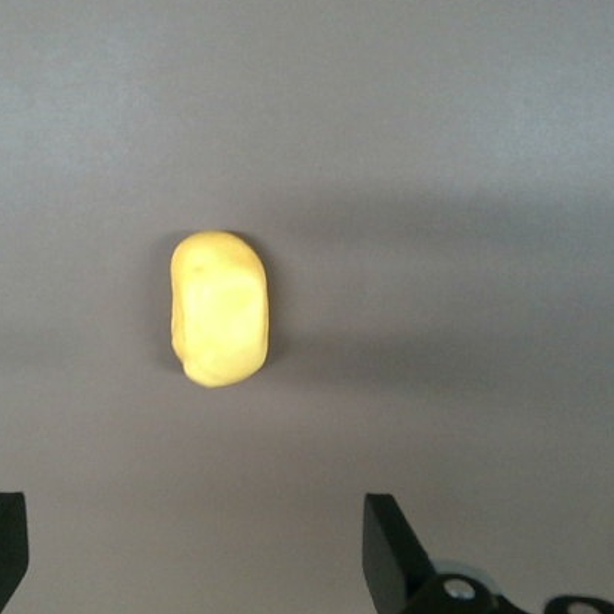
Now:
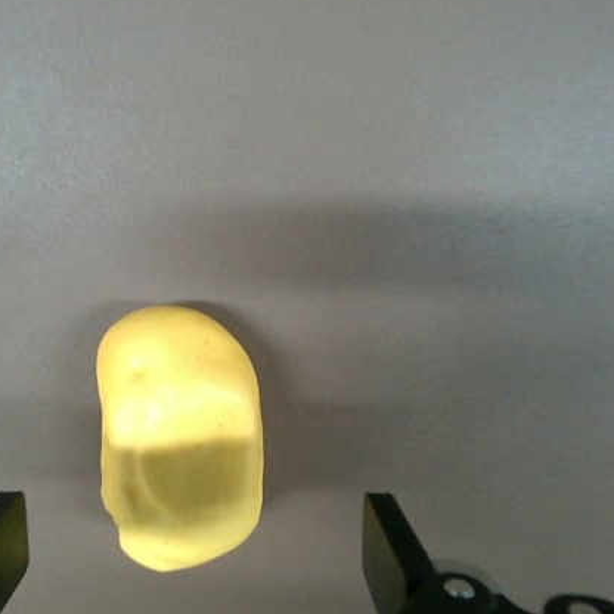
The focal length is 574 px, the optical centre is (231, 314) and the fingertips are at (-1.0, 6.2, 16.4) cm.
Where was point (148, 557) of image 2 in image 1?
[201, 375]
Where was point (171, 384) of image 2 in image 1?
[217, 272]
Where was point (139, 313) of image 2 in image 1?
[198, 234]
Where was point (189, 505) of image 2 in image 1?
[226, 344]
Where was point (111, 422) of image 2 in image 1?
[182, 295]
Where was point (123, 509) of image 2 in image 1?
[187, 346]
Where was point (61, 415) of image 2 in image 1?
[144, 301]
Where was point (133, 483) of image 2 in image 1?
[194, 330]
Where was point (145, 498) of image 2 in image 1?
[201, 339]
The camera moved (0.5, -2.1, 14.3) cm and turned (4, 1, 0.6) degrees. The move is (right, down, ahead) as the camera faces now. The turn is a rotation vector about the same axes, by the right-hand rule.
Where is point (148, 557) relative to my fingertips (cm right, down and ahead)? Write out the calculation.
In image 1: (201, 375)
Lens distortion: small
With the camera's turn undone = (201, 375) rotated by (-4, -1, -0.6) degrees = (191, 416)
Shift in y = 416 − 557 = -141 px
Pixels from centre = 416 − 314 = 102 px
Depth = (focal length × move down − pixels from centre × move ahead) ÷ shift = (574 × (-2.1) − 102 × 14.3) ÷ (-141) = (-1205.4 − 1458.6) ÷ (-141) = -2664 ÷ (-141) = 18.9 cm
Right of the camera = (x − centre x) × depth ÷ focal length = (148 − 231) × 18.9 ÷ 574 = -2.7 cm
Down from the camera = (y − centre y) × depth ÷ focal length = (557 − 314) × 18.9 ÷ 574 = 8.0 cm
Offset = (right, down, depth) − fingertips = (-2.7, 8.0, 18.9) − (-1.0, 6.2, 16.4) = (-1.7, 1.8, 2.5) cm
Would closing now pinch that exact spot? no
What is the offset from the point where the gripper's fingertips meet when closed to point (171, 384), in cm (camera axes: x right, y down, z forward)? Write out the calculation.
In image 1: (217, 272)
Lens distortion: small
With the camera's turn undone = (217, 272) rotated by (-4, -1, -0.6) degrees = (207, 312)
Shift in y = 312 − 384 = -72 px
Pixels from centre = 312 − 314 = -2 px
Depth = (focal length × move down − pixels from centre × move ahead) ÷ shift = (574 × (-2.1) − (-2) × 14.3) ÷ (-72) = (-1205.4 − (-28.6)) ÷ (-72) = -1176.8 ÷ (-72) = 16.3 cm
Right of the camera = (x − centre x) × depth ÷ focal length = (171 − 231) × 16.3 ÷ 574 = -1.7 cm
Down from the camera = (y − centre y) × depth ÷ focal length = (384 − 314) × 16.3 ÷ 574 = 2.0 cm
Offset = (right, down, depth) − fingertips = (-1.7, 2.0, 16.3) − (-1.0, 6.2, 16.4) = (-0.7, -4.2, -0.1) cm
Would closing now pinch that exact spot? no
